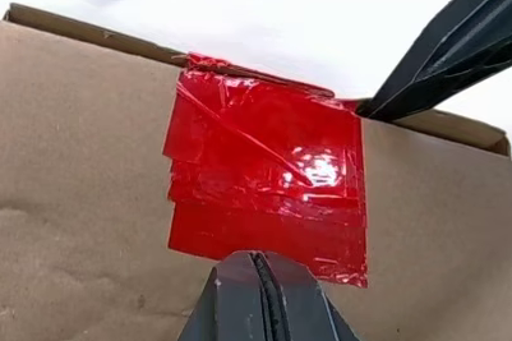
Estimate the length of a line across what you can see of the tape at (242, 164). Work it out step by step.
Physical size ≈ 5.0 cm
Edges: (164, 149), (364, 188)
Apparent size = sqrt((364 - 164)^2 + (188 - 149)^2) = 204 px
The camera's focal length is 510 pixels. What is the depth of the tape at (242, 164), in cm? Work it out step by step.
Depth = focal length * physical size / apparent size = 510 * 5.0 / 204 = 12.5 cm
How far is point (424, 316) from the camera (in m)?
0.111
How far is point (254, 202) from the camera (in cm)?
11.7
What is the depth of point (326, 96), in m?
0.138
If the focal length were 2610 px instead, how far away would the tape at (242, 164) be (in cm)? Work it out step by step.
Depth = focal length * physical size / apparent size = 2610 * 5.0 / 204 = 64.0 cm
